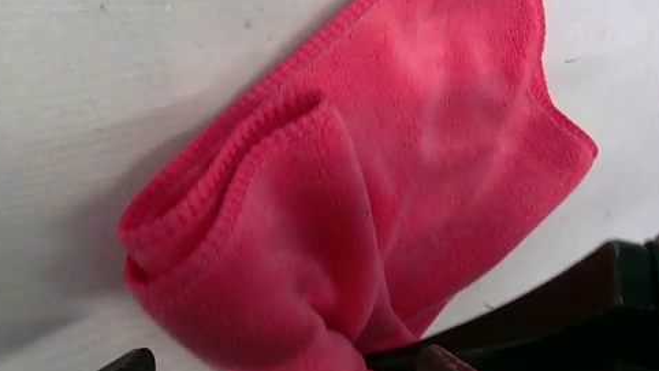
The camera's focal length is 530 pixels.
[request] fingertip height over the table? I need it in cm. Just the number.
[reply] 5.3
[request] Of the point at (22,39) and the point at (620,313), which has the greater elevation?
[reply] point at (620,313)
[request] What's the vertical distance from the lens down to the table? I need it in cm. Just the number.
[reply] 15.6
